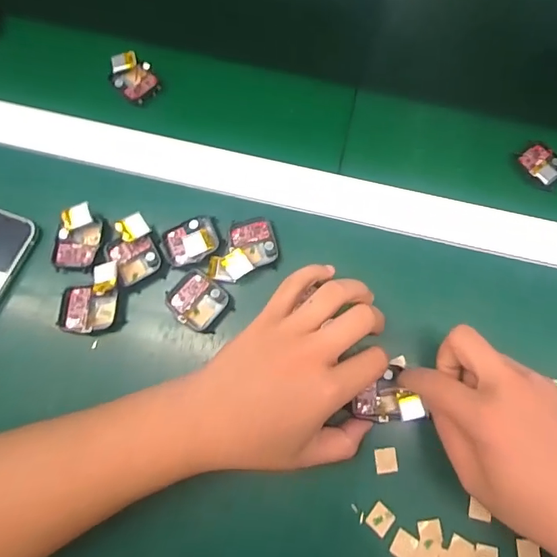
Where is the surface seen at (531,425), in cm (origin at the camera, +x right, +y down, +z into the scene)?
(14.9, 8.3, 26.0)

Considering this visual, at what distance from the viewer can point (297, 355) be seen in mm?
295

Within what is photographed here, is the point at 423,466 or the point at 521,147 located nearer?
the point at 423,466

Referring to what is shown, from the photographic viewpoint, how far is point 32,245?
39.7 cm

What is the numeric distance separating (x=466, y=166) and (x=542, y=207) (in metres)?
0.077

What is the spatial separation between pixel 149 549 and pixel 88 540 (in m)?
0.039

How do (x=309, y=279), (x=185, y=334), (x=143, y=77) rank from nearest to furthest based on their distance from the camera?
(x=309, y=279) < (x=185, y=334) < (x=143, y=77)

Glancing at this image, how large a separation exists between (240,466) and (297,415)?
4.9cm

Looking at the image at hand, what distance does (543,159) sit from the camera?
1.224 ft

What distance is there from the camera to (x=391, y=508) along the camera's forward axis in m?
0.338

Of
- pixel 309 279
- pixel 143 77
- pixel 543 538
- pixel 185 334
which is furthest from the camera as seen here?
pixel 143 77

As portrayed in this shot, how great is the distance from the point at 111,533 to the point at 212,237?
0.674 ft

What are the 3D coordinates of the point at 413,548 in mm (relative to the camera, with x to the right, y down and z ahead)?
(96, 179, 332)

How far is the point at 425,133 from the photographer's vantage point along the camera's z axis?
1.312 ft

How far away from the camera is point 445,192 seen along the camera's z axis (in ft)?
1.289

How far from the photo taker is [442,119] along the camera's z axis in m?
0.399

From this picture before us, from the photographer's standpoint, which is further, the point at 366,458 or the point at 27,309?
the point at 27,309

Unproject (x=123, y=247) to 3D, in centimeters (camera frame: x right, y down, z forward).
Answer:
(-12.1, -3.1, 38.2)

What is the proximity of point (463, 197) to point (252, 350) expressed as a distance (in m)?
0.237

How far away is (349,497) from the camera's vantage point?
0.347 meters

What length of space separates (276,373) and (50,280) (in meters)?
0.214

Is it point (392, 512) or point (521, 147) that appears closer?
point (392, 512)

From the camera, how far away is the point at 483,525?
32.9 centimetres
